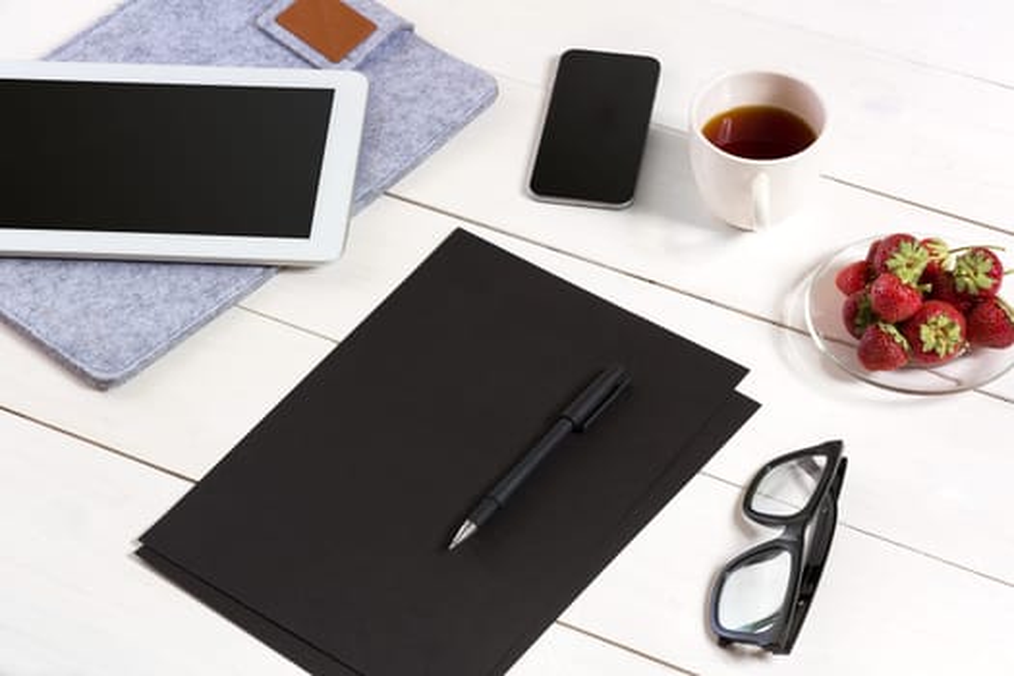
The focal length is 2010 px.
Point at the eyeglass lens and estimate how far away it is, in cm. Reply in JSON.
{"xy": [756, 591], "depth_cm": 113.7}
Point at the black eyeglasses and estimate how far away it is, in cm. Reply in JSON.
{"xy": [785, 559], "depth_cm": 114.9}
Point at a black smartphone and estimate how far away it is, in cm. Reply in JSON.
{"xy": [595, 128], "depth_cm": 131.3}
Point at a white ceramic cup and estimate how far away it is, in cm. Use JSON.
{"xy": [750, 176], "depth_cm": 120.9}
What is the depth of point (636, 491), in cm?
116.7
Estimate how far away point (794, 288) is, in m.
1.25
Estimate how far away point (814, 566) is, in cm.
113.3
